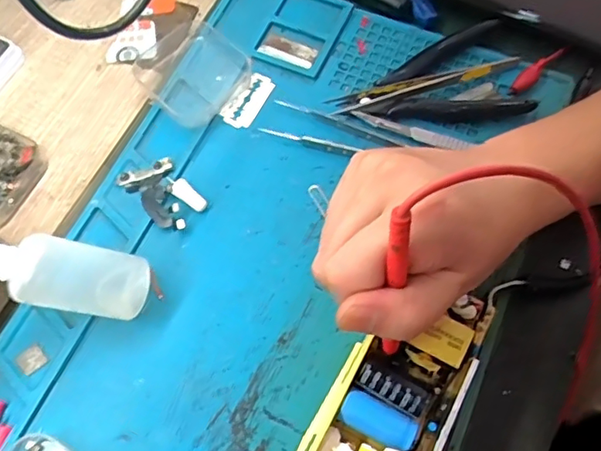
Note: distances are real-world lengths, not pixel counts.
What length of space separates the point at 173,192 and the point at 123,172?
36 millimetres

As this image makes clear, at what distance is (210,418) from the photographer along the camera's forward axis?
0.295 metres

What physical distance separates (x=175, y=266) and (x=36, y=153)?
0.392 feet

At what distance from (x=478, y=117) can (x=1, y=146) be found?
11.81 inches

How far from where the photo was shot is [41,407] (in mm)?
295

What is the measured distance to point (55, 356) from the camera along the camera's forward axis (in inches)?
12.01

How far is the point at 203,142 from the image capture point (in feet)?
1.159

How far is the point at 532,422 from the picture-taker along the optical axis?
0.954ft

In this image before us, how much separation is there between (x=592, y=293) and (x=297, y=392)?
173 mm

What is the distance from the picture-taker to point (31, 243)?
27.4cm

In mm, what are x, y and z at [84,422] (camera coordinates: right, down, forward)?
(-113, 103, 293)

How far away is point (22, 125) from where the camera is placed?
0.371 metres

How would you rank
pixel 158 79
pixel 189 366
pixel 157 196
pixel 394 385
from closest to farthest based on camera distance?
pixel 394 385 < pixel 189 366 < pixel 157 196 < pixel 158 79

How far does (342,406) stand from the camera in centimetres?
27.8

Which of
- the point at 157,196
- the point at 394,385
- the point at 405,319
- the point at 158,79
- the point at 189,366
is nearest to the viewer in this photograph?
the point at 405,319

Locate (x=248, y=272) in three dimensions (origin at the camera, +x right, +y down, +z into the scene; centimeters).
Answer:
(-3.0, 2.8, 32.6)

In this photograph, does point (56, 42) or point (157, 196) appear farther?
point (56, 42)

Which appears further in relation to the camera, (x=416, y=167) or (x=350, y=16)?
(x=350, y=16)

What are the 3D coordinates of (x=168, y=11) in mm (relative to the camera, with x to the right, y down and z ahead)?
(-96, -155, 404)

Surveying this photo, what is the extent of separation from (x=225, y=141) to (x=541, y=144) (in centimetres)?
18.6

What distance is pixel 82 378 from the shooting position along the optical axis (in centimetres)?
30.2

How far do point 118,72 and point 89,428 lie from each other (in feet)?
0.761

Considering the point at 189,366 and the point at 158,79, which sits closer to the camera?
the point at 189,366
